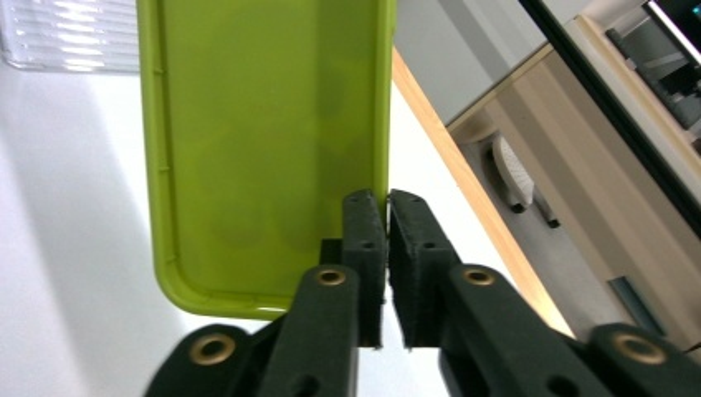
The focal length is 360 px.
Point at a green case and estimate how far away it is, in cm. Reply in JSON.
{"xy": [267, 70], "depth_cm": 11.8}
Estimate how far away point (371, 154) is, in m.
0.122
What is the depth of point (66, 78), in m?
0.226
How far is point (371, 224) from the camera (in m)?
0.087
